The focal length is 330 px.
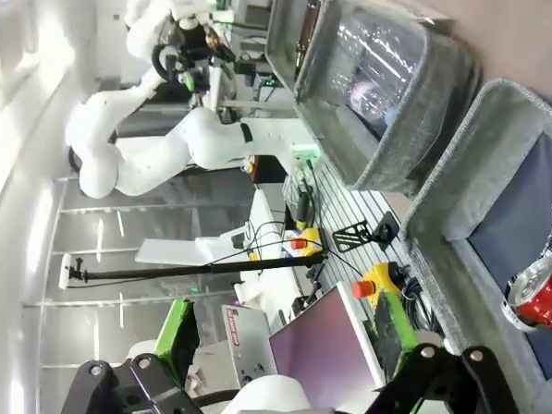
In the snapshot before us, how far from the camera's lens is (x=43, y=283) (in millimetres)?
3151

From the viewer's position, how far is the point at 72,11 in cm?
365.5

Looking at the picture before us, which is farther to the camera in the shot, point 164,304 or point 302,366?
point 164,304

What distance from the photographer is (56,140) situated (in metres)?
3.72

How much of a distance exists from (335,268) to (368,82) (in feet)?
1.85

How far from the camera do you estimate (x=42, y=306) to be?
3.00 metres

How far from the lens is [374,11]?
391mm

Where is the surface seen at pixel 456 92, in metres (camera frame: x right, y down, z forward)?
(0.201, -0.128, 0.323)

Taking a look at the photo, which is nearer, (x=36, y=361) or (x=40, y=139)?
(x=36, y=361)

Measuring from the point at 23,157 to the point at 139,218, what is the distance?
1620 mm

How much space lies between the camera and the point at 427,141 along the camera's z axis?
1.178 feet

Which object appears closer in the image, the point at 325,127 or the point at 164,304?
the point at 325,127

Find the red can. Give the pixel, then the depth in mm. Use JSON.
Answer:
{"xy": [540, 294], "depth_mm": 207}

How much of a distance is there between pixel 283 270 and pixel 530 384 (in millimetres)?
869

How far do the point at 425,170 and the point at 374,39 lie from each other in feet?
0.85

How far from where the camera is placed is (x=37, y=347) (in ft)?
9.04

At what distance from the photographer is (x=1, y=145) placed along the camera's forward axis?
2.50 meters

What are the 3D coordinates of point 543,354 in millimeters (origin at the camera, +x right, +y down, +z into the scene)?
(275, 150, 241)
